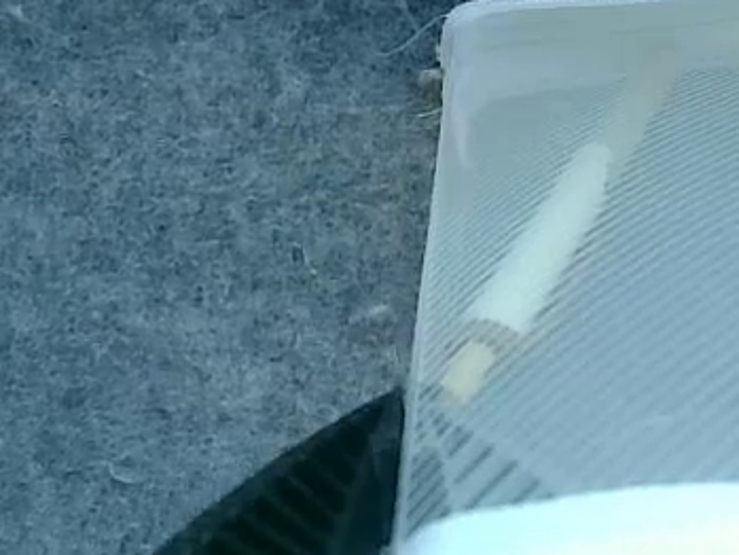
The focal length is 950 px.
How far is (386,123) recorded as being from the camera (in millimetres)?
264

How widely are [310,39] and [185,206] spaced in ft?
0.191

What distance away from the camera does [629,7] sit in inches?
9.79

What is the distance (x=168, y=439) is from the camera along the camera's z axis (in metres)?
0.281

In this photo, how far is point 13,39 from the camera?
275 mm

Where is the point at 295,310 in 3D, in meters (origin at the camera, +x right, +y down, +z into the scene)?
(-0.021, 0.009, 0.273)

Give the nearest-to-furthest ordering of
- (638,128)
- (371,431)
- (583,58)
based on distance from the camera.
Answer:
(371,431) < (638,128) < (583,58)

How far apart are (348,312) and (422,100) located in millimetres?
63

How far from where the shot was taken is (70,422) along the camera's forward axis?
0.284m

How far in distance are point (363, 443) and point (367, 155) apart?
14.1 cm

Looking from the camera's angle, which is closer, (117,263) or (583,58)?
(583,58)

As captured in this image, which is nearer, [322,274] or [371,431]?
[371,431]

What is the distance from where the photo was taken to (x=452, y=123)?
25.8 cm

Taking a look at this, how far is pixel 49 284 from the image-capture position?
0.281 metres

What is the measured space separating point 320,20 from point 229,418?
11.5cm

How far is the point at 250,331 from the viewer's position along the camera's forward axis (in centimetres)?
27.5

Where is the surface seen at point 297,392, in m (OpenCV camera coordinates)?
(-0.020, 0.033, 0.275)

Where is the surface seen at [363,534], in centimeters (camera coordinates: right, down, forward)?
(-0.1, 3.2, 12.1)

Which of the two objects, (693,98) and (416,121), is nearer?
(693,98)

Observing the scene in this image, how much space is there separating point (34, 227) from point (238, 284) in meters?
0.060

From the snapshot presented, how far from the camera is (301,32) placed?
265 mm

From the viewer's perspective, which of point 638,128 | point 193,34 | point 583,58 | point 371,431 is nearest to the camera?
point 371,431

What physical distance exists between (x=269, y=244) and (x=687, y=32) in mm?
125
